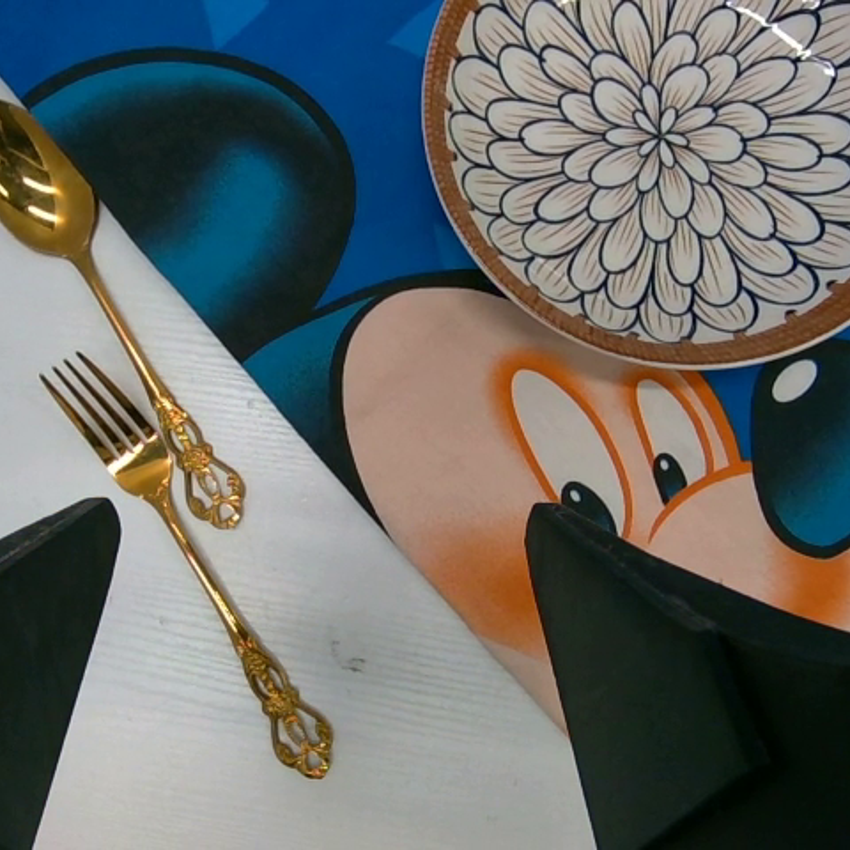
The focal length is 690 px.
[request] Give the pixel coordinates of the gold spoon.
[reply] (78,247)
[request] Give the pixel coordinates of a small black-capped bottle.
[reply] No small black-capped bottle in view, so I can't say.
